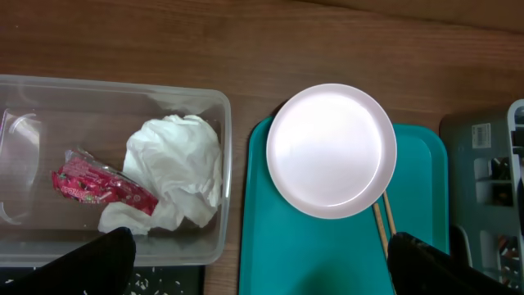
- From the jaws, how far left or right is the red wrapper (cm)?
- Roughly 21.6 cm left.
- Relative to the hand, does the white bowl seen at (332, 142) fall on the left or right?
- Should be right.
- Tool tip moves 50 cm along its heading. Still short of the white bowl afterwards?
- Nope.
- If the end effector travels 9.5 cm straight along where it's pointed, does it stop short of the red wrapper?
- Yep.
